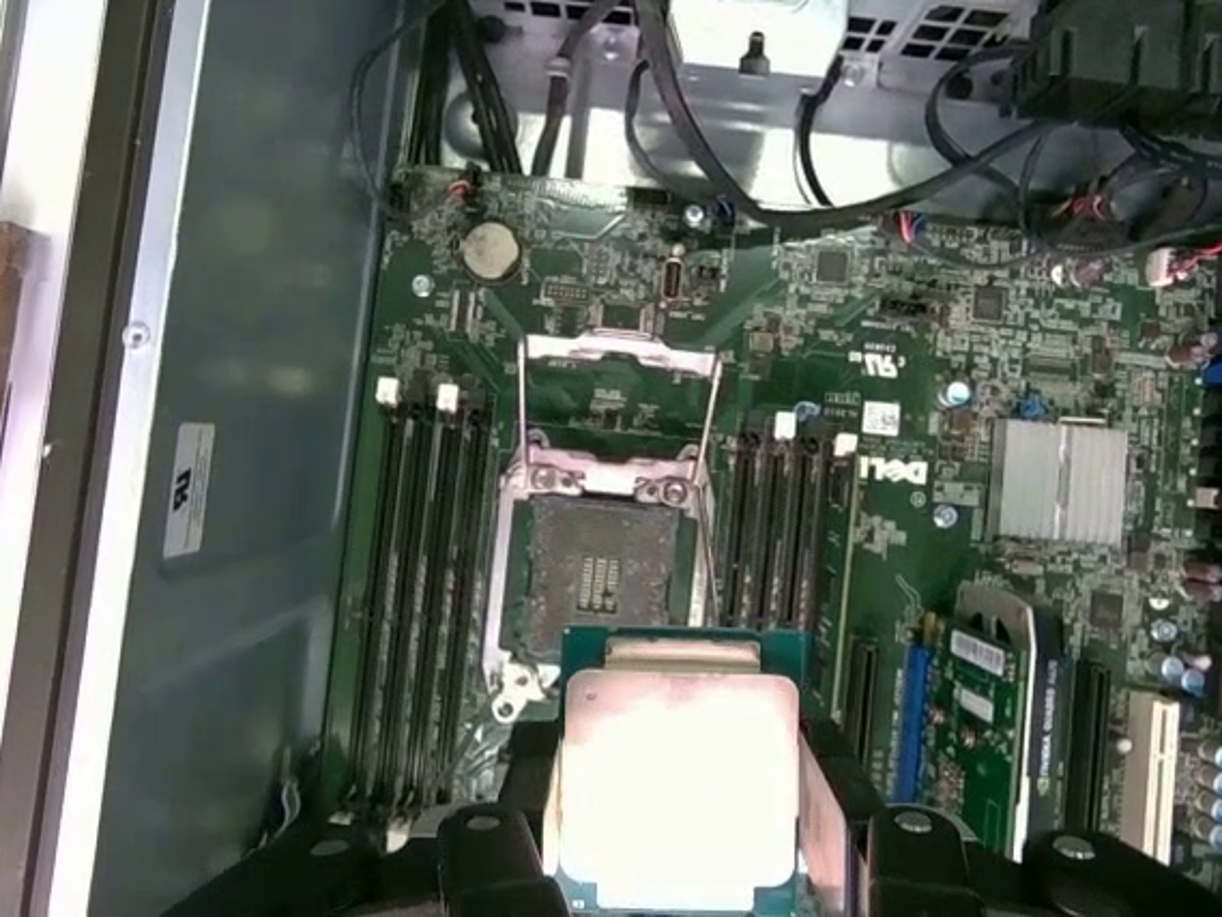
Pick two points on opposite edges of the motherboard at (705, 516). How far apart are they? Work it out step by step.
Physical span ~ 30.5 cm
Opposite edges: (350, 489), (1200, 555)
Span in the image = sqrt((1200 - 350)**2 + (555 - 489)**2) = 853 px
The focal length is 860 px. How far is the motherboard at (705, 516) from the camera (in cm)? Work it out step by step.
Distance = focal length * physical span / span in the image = 860 * 30.5 / 853 = 30.8 cm
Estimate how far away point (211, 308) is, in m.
0.193
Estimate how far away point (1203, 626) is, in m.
0.302
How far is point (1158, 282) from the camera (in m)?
0.307
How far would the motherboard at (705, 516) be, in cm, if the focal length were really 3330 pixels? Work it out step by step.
Distance = focal length * physical span / span in the image = 3330 * 30.5 / 853 = 119.1 cm
